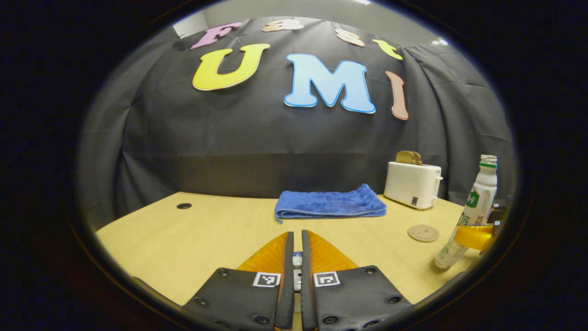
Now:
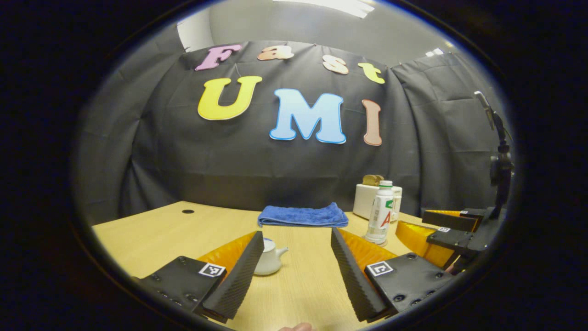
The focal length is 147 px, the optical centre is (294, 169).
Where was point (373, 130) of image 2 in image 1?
[399, 103]
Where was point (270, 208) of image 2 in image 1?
[288, 194]
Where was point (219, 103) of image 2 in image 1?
[219, 72]
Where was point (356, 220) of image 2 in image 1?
[392, 206]
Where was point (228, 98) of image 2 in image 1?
[229, 66]
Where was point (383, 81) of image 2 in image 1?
[400, 57]
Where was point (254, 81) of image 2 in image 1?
[261, 48]
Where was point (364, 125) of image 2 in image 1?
[390, 97]
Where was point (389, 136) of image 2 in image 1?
[414, 112]
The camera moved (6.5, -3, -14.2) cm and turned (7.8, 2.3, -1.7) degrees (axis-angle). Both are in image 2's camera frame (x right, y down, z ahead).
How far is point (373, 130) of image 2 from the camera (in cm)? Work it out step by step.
Match in image 1: (399, 103)
Lens distortion: too large to triangulate
Depth by eye ≈ 75.1 cm
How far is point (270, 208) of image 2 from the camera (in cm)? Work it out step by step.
Match in image 1: (288, 194)
Lens distortion: too large to triangulate
Depth by eye ≈ 64.5 cm
